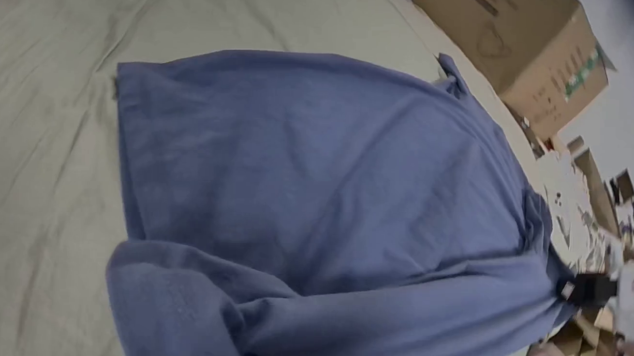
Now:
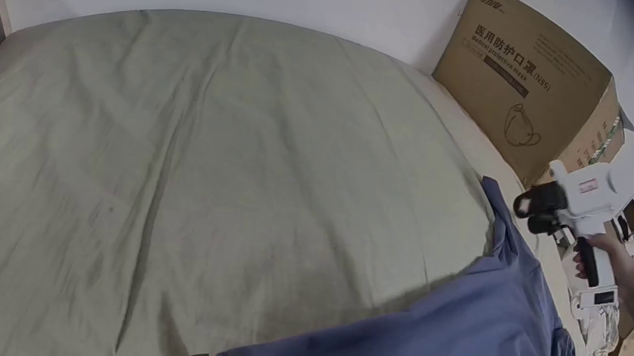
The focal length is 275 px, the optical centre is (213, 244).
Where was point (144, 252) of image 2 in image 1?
[136, 26]
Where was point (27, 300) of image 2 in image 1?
[49, 54]
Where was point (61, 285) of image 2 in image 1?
[75, 44]
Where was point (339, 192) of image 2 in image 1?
[284, 15]
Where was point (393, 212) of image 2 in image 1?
[332, 33]
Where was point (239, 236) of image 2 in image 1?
[203, 21]
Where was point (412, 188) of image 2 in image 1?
[355, 30]
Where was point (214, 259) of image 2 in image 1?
[184, 28]
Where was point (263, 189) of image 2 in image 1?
[223, 7]
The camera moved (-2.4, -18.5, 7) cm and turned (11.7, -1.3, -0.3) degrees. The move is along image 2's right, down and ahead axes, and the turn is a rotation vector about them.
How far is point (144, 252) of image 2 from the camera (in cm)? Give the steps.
In image 1: (136, 26)
Lens distortion: too large to triangulate
Depth ≈ 19.5 cm
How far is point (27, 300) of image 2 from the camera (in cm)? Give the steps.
In image 1: (49, 54)
Lens distortion: too large to triangulate
Depth ≈ 16.6 cm
